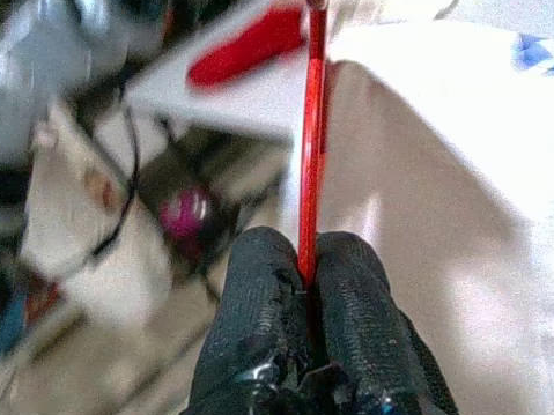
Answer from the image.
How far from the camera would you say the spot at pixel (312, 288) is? 0.077 m
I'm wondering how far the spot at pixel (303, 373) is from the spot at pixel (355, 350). 0.008 m
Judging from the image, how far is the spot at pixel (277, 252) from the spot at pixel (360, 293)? 0.016 m
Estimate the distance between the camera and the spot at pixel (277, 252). 0.079 m
